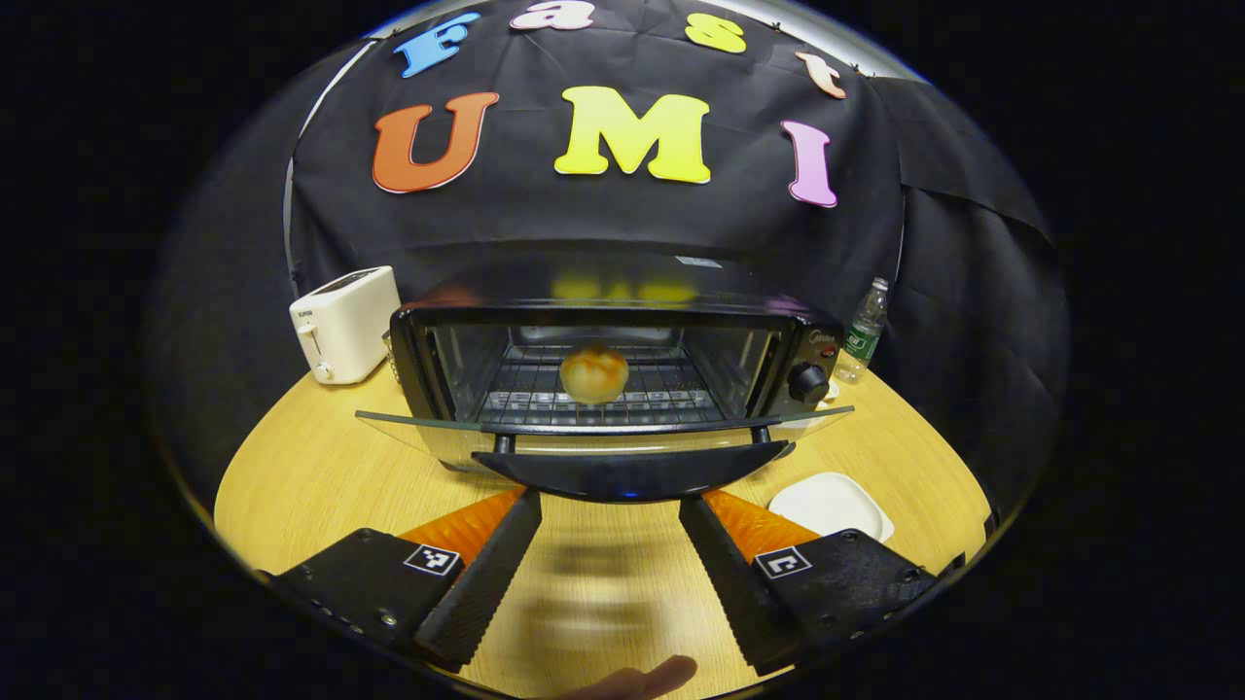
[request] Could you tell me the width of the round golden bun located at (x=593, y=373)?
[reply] 2.4 in.
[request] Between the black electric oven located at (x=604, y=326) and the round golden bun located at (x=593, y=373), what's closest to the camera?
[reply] The black electric oven.
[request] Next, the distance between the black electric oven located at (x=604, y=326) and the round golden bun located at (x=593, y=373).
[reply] 4.0 in.
